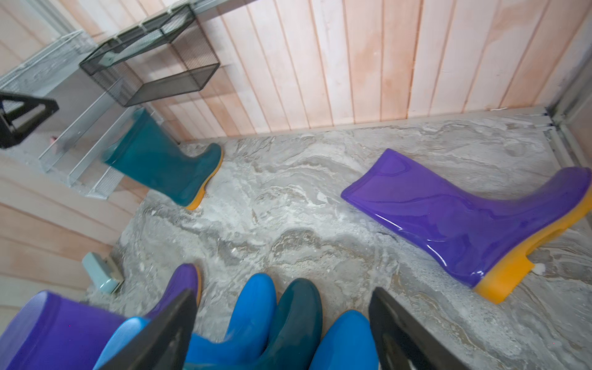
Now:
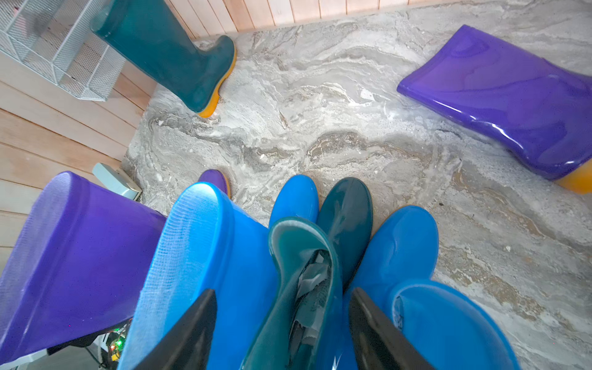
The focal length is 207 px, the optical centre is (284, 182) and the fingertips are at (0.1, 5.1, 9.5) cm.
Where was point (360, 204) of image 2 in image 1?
[307, 312]
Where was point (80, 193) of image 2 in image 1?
[50, 311]
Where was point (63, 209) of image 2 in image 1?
[32, 328]
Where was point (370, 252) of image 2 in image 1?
[314, 362]
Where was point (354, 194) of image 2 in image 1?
[301, 301]
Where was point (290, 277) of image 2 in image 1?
out of view
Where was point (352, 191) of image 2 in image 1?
[300, 297]
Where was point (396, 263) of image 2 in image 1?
out of view
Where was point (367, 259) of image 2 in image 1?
[312, 368]
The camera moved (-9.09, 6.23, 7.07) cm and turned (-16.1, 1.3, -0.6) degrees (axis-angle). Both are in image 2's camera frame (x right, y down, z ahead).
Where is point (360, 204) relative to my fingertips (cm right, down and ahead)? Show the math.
Same point in image 1: (307, 312)
Lens distortion: small
Corrected for the turn = (307, 312) rotated by (16.1, -1.3, 0.6) degrees = (299, 241)
Disparity in x = 299 - 360 = -61 px
Pixels from centre = 299 - 284 = 15 px
Depth = (focal length * move right - pixels from centre * move ahead) / disparity = (207 * (-9.09) - 15 * 7.07) / (-61) = (-1881.63 - 106.05) / (-61) = -1987.68 / (-61) = 32.6 cm
Right of the camera ≈ 12.1 cm
Down from the camera ≈ 3.3 cm
From the fingertips = (right, down, depth) - fingertips = (12.1, 3.3, 32.6) - (0.1, 5.1, 9.5) = (12.0, -1.8, 23.1) cm
Is that point where the fingertips would close? no
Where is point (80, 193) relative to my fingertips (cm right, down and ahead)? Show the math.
Same point in image 1: (50, 311)
Lens distortion: small, but non-square pixels can throw off triangulation
Depth by eye ≈ 21.7 cm
Right of the camera = (x - centre x) * depth / focal length = (80 - 284) * 21.7 / 207 = -21.4 cm
Down from the camera = (y - centre y) * depth / focal length = (193 - 182) * 21.7 / 207 = 1.2 cm
From the fingertips = (right, down, depth) - fingertips = (-21.4, 1.2, 21.7) - (0.1, 5.1, 9.5) = (-21.5, -3.9, 12.2) cm
Is that point where the fingertips would close? no
